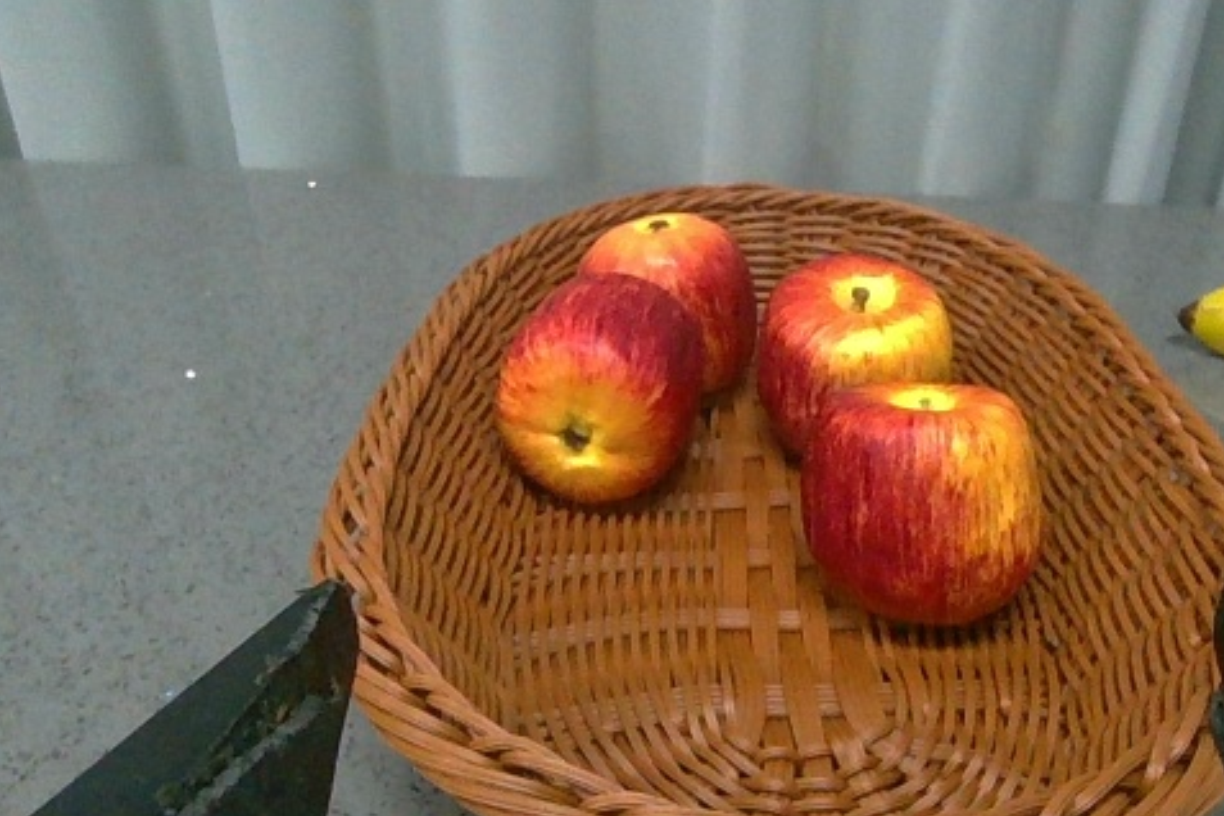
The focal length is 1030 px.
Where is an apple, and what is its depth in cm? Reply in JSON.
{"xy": [919, 488], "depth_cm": 26.1}
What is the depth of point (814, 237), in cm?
45.0
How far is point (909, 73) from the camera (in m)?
0.65
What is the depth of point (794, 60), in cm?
64.9
